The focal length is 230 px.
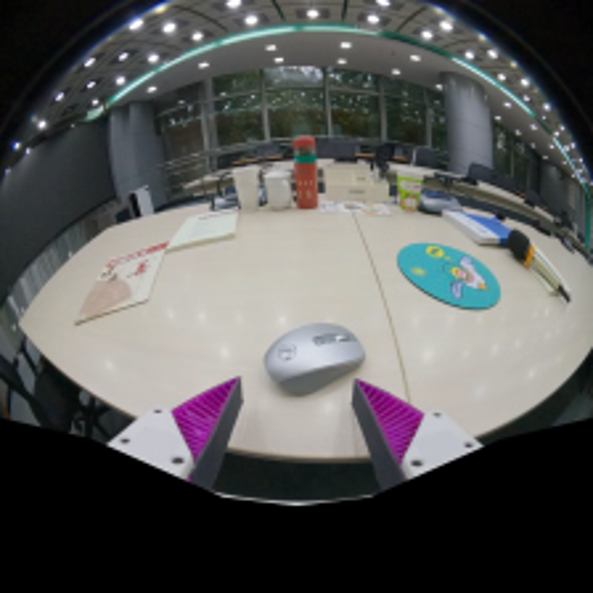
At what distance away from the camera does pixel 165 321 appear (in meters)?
0.30

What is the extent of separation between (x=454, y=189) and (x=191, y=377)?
2.22m

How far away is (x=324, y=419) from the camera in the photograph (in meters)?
0.18

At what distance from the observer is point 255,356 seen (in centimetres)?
24.6

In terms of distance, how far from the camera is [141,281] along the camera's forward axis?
39.1 cm

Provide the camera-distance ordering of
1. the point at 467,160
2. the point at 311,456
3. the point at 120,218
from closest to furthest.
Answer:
the point at 311,456, the point at 467,160, the point at 120,218

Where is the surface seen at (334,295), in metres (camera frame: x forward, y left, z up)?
(0.323, -0.053, 0.001)

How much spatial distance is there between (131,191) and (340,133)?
4.62 meters

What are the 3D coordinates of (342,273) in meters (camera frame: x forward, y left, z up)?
(0.365, -0.073, 0.035)

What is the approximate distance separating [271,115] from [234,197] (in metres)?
4.82

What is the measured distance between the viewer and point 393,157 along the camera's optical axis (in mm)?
2721

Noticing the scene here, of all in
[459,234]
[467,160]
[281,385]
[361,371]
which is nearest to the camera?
[281,385]

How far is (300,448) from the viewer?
0.16 meters

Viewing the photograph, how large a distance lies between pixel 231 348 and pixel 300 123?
5.38 metres

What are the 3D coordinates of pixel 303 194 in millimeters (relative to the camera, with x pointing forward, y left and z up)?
(633, -18, 295)

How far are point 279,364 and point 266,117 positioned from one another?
5460 millimetres

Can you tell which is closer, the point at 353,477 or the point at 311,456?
the point at 311,456

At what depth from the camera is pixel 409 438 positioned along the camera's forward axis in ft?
0.27

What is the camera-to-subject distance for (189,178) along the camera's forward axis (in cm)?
449.4

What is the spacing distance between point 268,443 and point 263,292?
218 millimetres

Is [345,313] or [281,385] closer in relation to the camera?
[281,385]

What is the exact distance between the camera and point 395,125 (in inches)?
152.39
